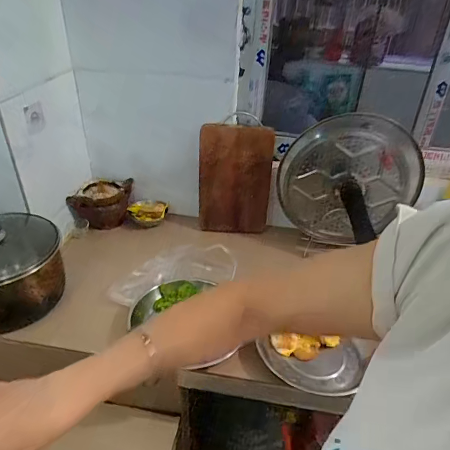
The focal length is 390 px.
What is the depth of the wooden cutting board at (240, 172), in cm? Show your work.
Edge pixels: (236, 125), (236, 232)
True size ≈ 27.8 cm
Size in the image = 232 − 125 = 107 px
Distance = focal length × true size ÷ size in the image = 390 × 27.8 ÷ 107 = 101.3 cm
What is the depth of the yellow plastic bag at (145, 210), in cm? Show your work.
Edge pixels: (127, 209), (168, 209)
True size ≈ 11.0 cm
Size in the image = 168 − 127 = 41 px
Distance = focal length × true size ÷ size in the image = 390 × 11.0 ÷ 41 = 104.6 cm
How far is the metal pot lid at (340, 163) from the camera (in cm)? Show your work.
Edge pixels: (276, 179), (424, 179)
True size ≈ 35.4 cm
Size in the image = 424 − 276 = 148 px
Distance = focal length × true size ÷ size in the image = 390 × 35.4 ÷ 148 = 93.3 cm
